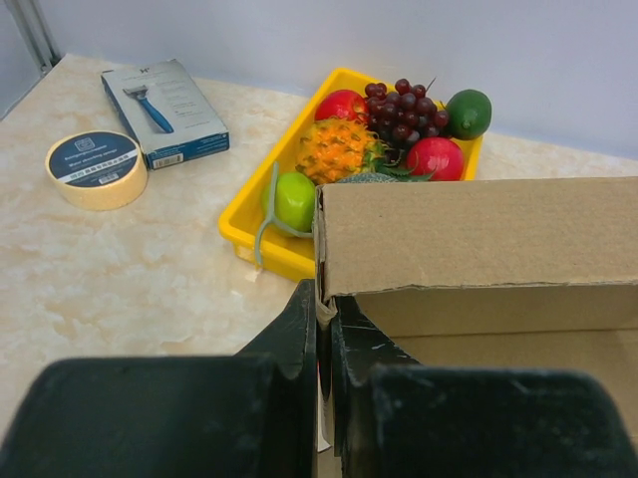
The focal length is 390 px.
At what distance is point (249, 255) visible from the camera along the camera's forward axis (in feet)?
1.400

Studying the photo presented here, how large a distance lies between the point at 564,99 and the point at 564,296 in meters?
0.611

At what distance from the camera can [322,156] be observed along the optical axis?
1.481ft

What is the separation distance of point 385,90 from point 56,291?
47.7 centimetres

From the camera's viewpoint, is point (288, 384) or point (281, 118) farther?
point (281, 118)

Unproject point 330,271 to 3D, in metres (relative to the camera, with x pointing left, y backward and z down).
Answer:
(-0.002, -0.103, 0.008)

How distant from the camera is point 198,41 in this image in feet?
2.012

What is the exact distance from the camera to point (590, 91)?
0.623 m

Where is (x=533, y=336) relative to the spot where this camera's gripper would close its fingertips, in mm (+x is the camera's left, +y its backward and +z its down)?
(-101, -38, 28)

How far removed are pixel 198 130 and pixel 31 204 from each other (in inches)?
8.48

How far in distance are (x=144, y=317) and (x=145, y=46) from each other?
1.542 ft

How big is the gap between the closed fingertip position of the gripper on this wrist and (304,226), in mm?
291

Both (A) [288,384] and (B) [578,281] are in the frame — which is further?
(B) [578,281]

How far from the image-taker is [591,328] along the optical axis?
18.7 cm

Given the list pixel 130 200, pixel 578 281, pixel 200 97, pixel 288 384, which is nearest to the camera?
pixel 288 384

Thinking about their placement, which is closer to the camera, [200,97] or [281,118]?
[200,97]

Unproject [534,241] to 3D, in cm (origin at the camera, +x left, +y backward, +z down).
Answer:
(-5.9, -10.8, 0.1)

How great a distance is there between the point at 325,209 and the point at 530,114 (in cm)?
68.0

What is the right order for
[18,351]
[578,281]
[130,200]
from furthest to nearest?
[130,200]
[18,351]
[578,281]

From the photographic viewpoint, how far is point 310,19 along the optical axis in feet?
1.887

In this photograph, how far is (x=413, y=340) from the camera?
0.613ft

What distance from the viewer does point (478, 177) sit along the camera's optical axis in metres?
0.604

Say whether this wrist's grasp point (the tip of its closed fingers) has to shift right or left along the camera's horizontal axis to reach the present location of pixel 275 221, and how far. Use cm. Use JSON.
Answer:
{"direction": "left", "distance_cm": 5.3}

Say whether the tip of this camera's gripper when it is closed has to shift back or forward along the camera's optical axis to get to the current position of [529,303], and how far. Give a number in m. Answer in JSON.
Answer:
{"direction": "forward", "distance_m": 0.022}

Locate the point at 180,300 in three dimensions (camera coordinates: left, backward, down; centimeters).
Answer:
(15.1, -40.9, 6.4)

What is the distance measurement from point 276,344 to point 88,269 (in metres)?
0.408

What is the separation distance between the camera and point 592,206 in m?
0.118
